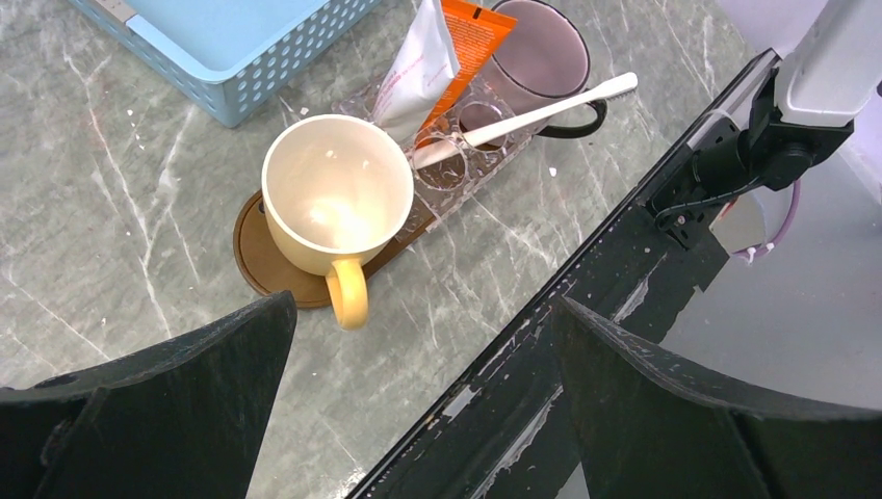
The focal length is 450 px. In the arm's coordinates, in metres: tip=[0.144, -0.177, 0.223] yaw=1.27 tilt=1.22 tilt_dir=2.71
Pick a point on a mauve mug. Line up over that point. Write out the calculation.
Mauve mug: at (534, 72)
Spot straight below the gripper: (336, 356)
Gap right in the picture ≈ 0.141 m
Gap up in the picture ≈ 0.242 m
Picture right, in the arm's axes = (cos(yaw), sin(yaw)) = (cos(1.27), sin(1.27)) = (0.296, 0.955)
Picture up, in the arm's axes = (-sin(yaw), cos(yaw)) = (-0.955, 0.296)
Move = gap right * picture right + gap up * picture up = 0.141 * (0.296, 0.955) + 0.242 * (-0.955, 0.296) = (-0.189, 0.206) m
Goal = tip + move = (0.144, -0.177) + (-0.189, 0.206) = (-0.045, 0.029) m
Distance to move = sqrt((-0.189)^2 + 0.206^2) = 0.280 m
Lined up already (within 0.02 m)? 0.280 >= 0.02, so no
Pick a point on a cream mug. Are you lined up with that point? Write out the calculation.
Cream mug: at (338, 176)
Spot straight below the gripper: (336, 356)
Gap right in the picture ≈ -0.017 m
Gap up in the picture ≈ 0.112 m
Picture right, in the arm's axes = (cos(yaw), sin(yaw)) = (cos(1.27), sin(1.27)) = (0.296, 0.955)
Picture up, in the arm's axes = (-sin(yaw), cos(yaw)) = (-0.955, 0.296)
Move = gap right * picture right + gap up * picture up = -0.017 * (0.296, 0.955) + 0.112 * (-0.955, 0.296) = (-0.112, 0.017) m
Goal = tip + move = (0.144, -0.177) + (-0.112, 0.017) = (0.032, -0.160) m
Distance to move = sqrt((-0.112)^2 + 0.017^2) = 0.113 m
Lined up (within 0.02 m)? 0.113 >= 0.02, so no
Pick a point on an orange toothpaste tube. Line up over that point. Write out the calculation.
Orange toothpaste tube: at (478, 26)
Spot straight below the gripper: (336, 356)
Gap right in the picture ≈ 0.041 m
Gap up in the picture ≈ 0.165 m
Picture right, in the arm's axes = (cos(yaw), sin(yaw)) = (cos(1.27), sin(1.27)) = (0.296, 0.955)
Picture up, in the arm's axes = (-sin(yaw), cos(yaw)) = (-0.955, 0.296)
Move = gap right * picture right + gap up * picture up = 0.041 * (0.296, 0.955) + 0.165 * (-0.955, 0.296) = (-0.145, 0.088) m
Goal = tip + move = (0.144, -0.177) + (-0.145, 0.088) = (-0.001, -0.089) m
Distance to move = sqrt((-0.145)^2 + 0.088^2) = 0.170 m
Lined up already (within 0.02 m)? 0.170 >= 0.02, so no
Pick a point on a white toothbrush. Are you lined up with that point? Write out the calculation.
White toothbrush: at (617, 85)
Spot straight below the gripper: (336, 356)
Gap right in the picture ≈ 0.133 m
Gap up in the picture ≈ 0.151 m
Picture right, in the arm's axes = (cos(yaw), sin(yaw)) = (cos(1.27), sin(1.27)) = (0.296, 0.955)
Picture up, in the arm's axes = (-sin(yaw), cos(yaw)) = (-0.955, 0.296)
Move = gap right * picture right + gap up * picture up = 0.133 * (0.296, 0.955) + 0.151 * (-0.955, 0.296) = (-0.105, 0.172) m
Goal = tip + move = (0.144, -0.177) + (-0.105, 0.172) = (0.039, -0.005) m
Distance to move = sqrt((-0.105)^2 + 0.172^2) = 0.202 m
Lined up (within 0.02 m)? 0.202 >= 0.02, so no
